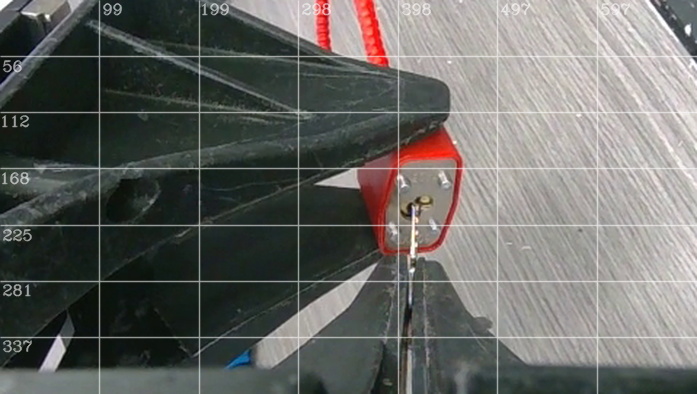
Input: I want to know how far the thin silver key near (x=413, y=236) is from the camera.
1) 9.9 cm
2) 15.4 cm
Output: 2
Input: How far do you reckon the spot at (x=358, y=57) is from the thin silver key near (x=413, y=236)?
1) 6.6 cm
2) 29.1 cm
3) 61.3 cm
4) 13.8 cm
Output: 2
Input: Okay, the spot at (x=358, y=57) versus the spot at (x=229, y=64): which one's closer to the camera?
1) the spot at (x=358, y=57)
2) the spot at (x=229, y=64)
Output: 2
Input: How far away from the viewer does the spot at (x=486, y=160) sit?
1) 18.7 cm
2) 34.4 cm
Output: 2
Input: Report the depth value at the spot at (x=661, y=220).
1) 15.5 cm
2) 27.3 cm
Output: 2
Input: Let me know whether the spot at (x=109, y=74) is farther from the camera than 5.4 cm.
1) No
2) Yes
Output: 2
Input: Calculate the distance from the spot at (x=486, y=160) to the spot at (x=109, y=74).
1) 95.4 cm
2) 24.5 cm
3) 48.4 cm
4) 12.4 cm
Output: 2
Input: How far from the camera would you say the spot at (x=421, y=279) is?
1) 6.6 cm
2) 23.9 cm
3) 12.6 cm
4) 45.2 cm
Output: 3
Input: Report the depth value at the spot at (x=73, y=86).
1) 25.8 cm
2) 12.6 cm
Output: 2
